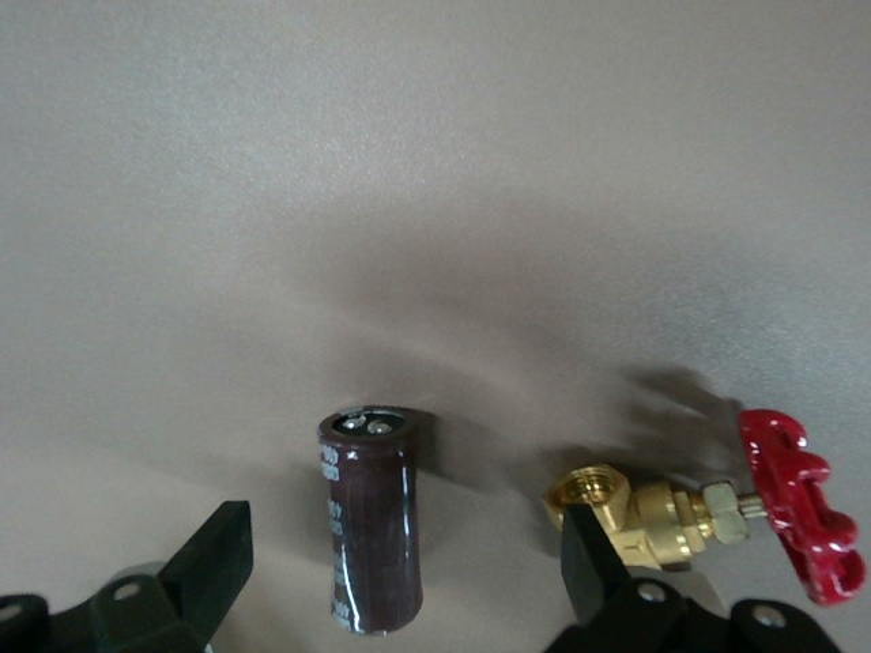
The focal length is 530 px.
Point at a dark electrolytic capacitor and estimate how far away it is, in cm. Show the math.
Pixel: (368, 442)
Opposite edges: (332, 520), (416, 520)
Size in the image = 416 − 332 = 84 px
Physical size ≈ 2.4 cm
Distance from the camera = focal length × physical size ÷ size in the image = 530 × 2.4 ÷ 84 = 15.1 cm
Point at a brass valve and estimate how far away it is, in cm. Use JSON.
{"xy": [658, 524], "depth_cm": 14.9}
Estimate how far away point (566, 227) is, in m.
0.157
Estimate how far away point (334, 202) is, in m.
0.157
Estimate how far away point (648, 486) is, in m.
0.158
